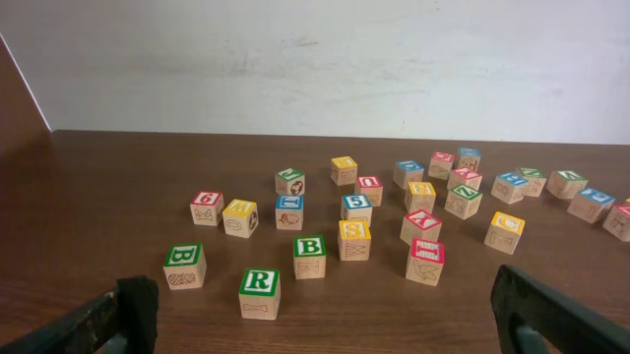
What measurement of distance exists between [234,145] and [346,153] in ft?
0.675

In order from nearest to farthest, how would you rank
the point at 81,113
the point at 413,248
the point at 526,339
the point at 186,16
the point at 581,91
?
the point at 526,339 → the point at 413,248 → the point at 186,16 → the point at 581,91 → the point at 81,113

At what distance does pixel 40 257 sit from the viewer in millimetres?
337

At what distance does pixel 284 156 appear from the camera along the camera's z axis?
549 millimetres

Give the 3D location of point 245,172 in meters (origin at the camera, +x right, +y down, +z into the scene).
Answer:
(-0.109, -0.008, 0.500)

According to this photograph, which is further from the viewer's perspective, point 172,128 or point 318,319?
point 172,128

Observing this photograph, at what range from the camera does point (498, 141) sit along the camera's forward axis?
61.7 centimetres

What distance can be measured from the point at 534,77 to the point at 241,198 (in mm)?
536

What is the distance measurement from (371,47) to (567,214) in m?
0.378

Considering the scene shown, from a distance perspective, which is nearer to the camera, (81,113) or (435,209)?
(435,209)

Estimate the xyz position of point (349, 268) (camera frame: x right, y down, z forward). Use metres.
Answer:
(0.035, 0.094, 0.330)

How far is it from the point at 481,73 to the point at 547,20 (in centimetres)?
11.9

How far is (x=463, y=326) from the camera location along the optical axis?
0.274 meters

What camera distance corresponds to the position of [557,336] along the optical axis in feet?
0.221

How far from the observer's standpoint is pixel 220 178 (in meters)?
0.484

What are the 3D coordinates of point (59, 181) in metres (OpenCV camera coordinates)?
(-0.381, 0.005, 0.471)

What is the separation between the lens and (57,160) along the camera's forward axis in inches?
20.86

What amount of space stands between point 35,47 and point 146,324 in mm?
717

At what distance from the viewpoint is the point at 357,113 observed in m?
0.598

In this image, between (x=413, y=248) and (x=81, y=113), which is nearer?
(x=413, y=248)

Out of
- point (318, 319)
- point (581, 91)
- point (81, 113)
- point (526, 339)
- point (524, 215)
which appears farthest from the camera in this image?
point (81, 113)

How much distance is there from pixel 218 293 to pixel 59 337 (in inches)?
9.98

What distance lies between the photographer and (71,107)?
626mm
